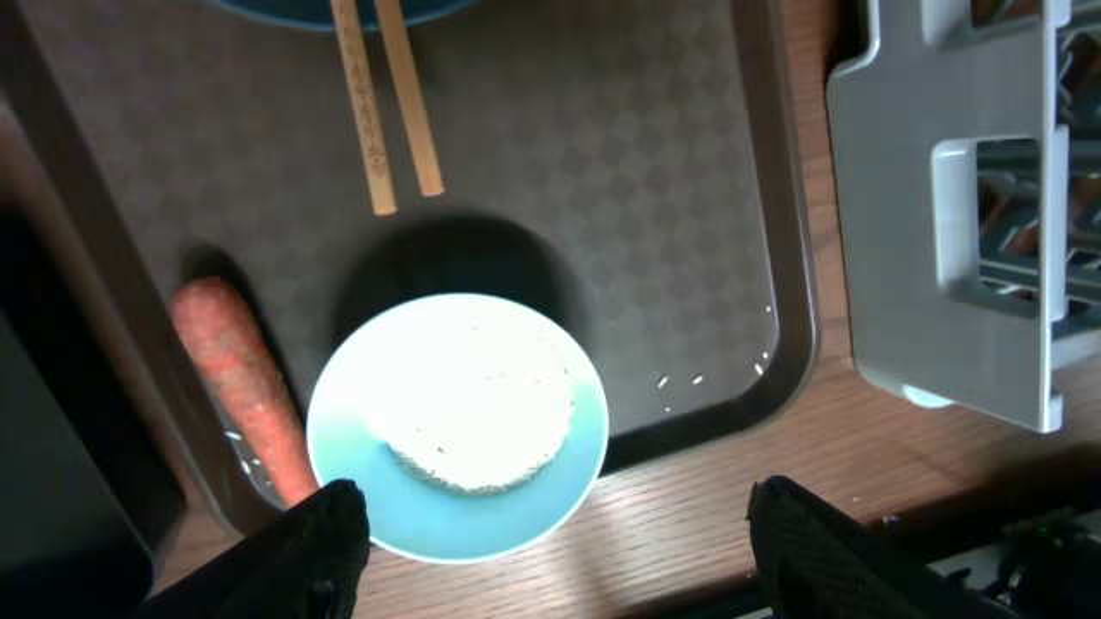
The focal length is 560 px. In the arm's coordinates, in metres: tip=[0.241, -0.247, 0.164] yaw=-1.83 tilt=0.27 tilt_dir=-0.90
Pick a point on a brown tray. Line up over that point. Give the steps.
Brown tray: pixel (616, 215)
Where the gripper would land: (497, 313)
Offset right in the picture ~ 0.057 m
Offset up in the picture ~ 0.036 m
Picture right, in the arm's axes = (cos(yaw), sin(yaw)) = (cos(-1.83), sin(-1.83)) = (-0.256, -0.967)
Picture up, in the arm's axes = (-sin(yaw), cos(yaw)) = (0.967, -0.256)
Move = offset right * picture right + offset up * picture up = 0.057 * (-0.256, -0.967) + 0.036 * (0.967, -0.256) = (0.020, -0.064) m
New position = tip + move = (0.241, -0.247) + (0.020, -0.064) = (0.261, -0.311) m
Distance to move = sqrt(0.020**2 + (-0.064)**2) = 0.067 m
Lined up to begin with (within 0.02 m)? 0.067 >= 0.02, so no
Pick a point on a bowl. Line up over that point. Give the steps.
Bowl: pixel (437, 525)
Where the gripper would land: (497, 313)
Offset right in the picture ~ -0.028 m
Offset up in the picture ~ -0.097 m
Picture right, in the arm's axes = (cos(yaw), sin(yaw)) = (cos(-1.83), sin(-1.83)) = (-0.256, -0.967)
Picture up, in the arm's axes = (-sin(yaw), cos(yaw)) = (0.967, -0.256)
Move = offset right * picture right + offset up * picture up = -0.028 * (-0.256, -0.967) + (-0.097) * (0.967, -0.256) = (-0.087, 0.052) m
New position = tip + move = (0.241, -0.247) + (-0.087, 0.052) = (0.154, -0.195) m
Distance to move = sqrt((-0.087)**2 + 0.052**2) = 0.101 m
Lined up to begin with (within 0.02 m)? 0.101 >= 0.02, so no
